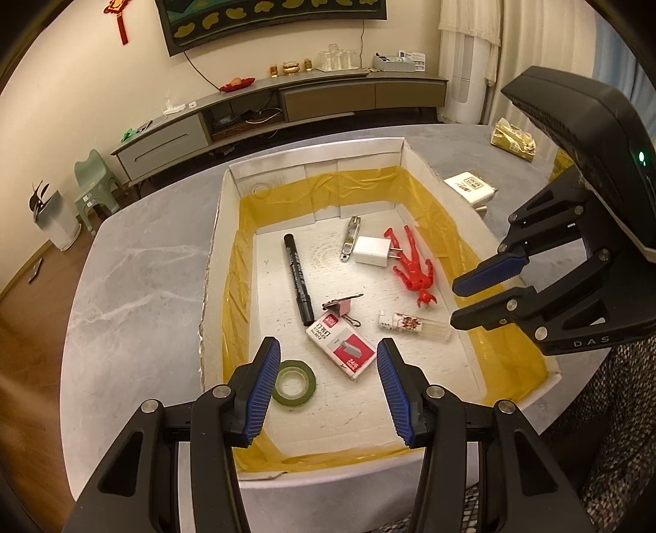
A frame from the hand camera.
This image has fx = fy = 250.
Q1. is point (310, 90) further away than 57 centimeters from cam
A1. Yes

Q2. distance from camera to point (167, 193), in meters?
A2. It's roughly 0.482 meters from the lens.

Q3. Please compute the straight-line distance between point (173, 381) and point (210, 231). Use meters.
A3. I get 0.246 meters.

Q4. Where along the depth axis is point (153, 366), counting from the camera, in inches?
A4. Roughly 10.1 inches from the viewpoint.

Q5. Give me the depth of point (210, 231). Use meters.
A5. Maybe 0.383 meters.

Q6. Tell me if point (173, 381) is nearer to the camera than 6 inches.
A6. No

